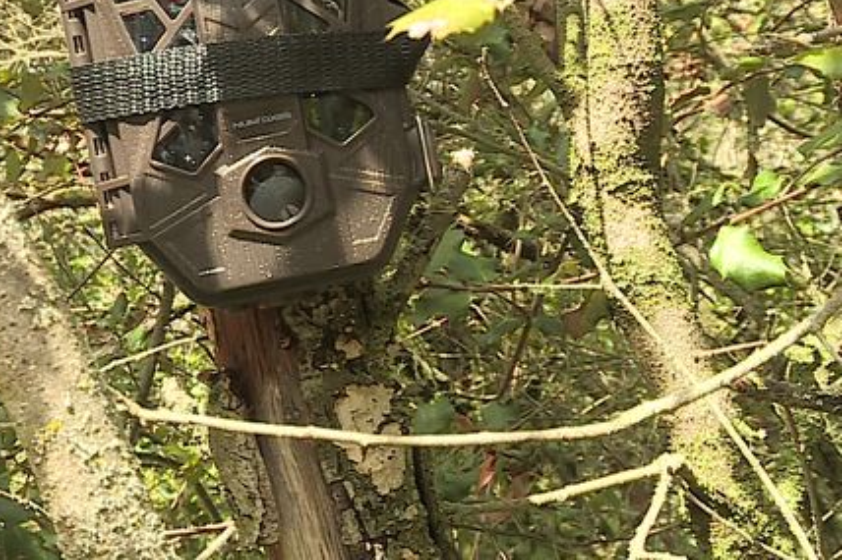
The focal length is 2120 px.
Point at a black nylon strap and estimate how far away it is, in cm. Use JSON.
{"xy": [240, 71], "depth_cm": 64.5}
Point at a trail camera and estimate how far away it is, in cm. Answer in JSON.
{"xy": [240, 67], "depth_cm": 64.5}
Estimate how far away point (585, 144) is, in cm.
73.8
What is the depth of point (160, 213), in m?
0.650
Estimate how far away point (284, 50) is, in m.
0.647
